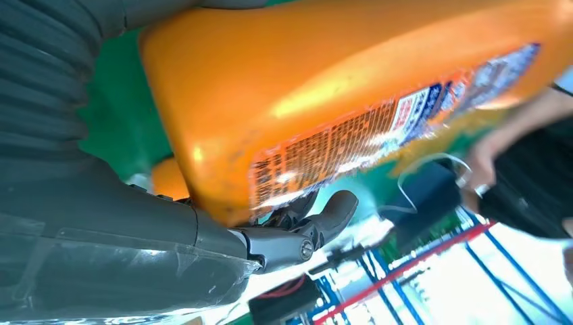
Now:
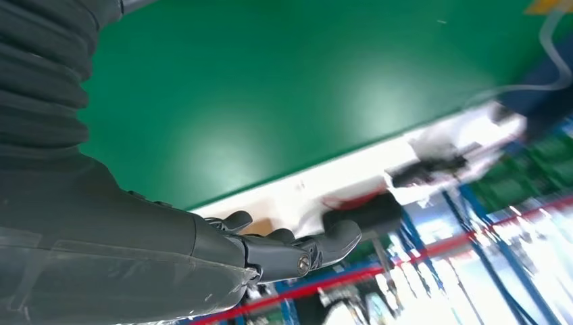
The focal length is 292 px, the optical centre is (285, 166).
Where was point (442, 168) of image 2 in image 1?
[347, 258]
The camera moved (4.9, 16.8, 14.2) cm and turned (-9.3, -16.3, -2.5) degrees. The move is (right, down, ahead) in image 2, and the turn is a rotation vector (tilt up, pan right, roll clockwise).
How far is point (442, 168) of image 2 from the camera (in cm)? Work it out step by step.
Match in image 1: (347, 258)
Lens distortion: small
With the camera's turn undone = (347, 258) rotated by (9.3, 16.3, 2.5) degrees = (434, 219)
Disparity in y = 219 - 168 = 51 px
Pixels from centre = 219 - 166 = 53 px
Depth = (focal length · move down - pixels from centre · move ahead) / disparity = (292 · 16.8 - 53 · 14.2) / 51 = (4905.6 - 752.6) / 51 = 4153 / 51 = 81.4 cm
